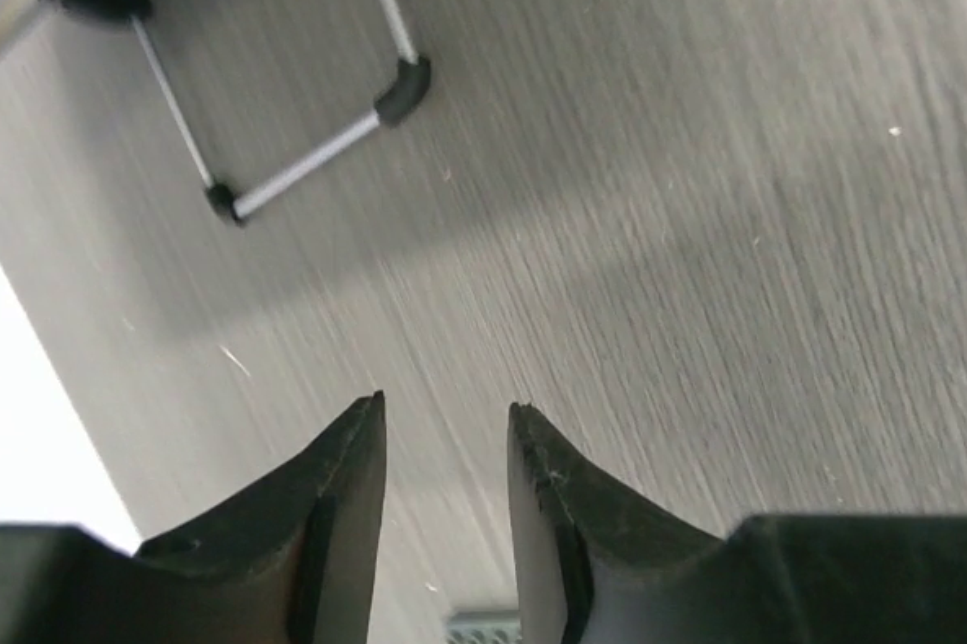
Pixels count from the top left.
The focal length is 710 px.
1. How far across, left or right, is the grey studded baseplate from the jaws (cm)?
Right 1.5 cm.
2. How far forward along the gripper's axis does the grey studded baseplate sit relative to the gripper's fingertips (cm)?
1.6 cm.
